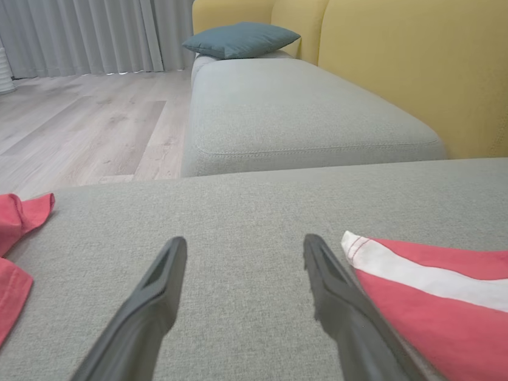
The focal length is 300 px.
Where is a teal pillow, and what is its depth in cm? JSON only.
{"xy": [247, 39], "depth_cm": 148.9}
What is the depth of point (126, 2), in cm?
297.5
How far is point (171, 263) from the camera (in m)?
0.09
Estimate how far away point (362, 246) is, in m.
0.24
